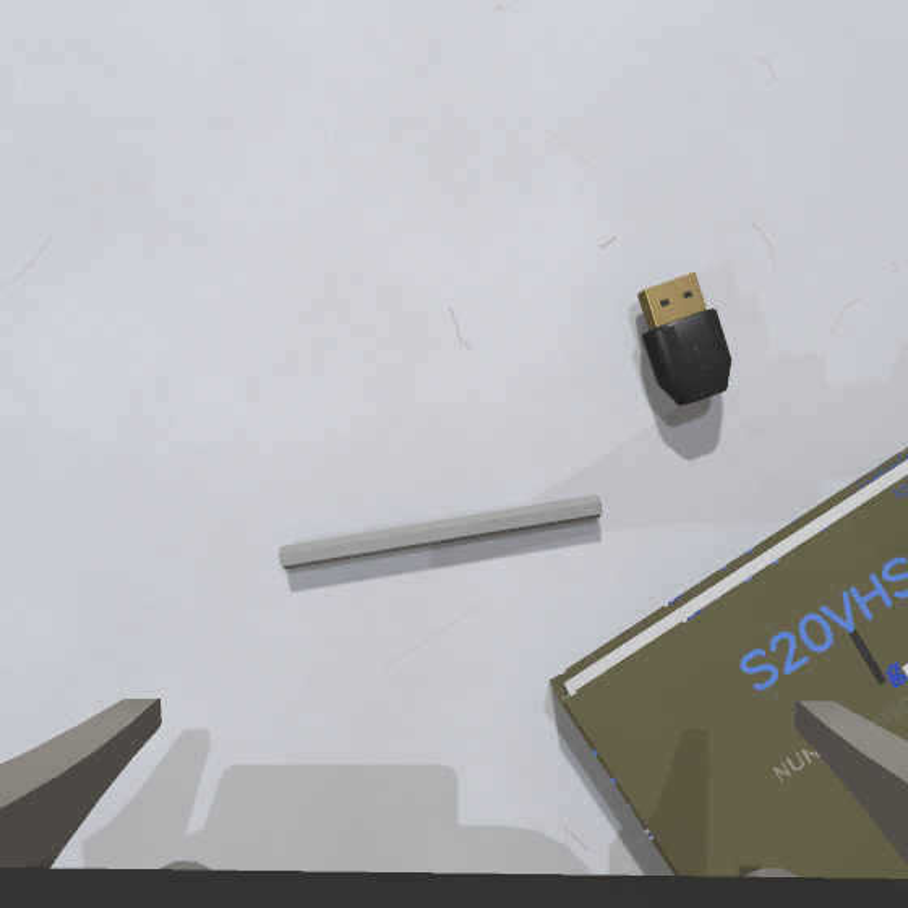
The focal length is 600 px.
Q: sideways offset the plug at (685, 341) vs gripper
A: right by 0.044 m
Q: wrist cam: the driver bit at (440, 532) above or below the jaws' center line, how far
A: up by 0.021 m
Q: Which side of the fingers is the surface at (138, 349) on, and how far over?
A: left by 0.073 m
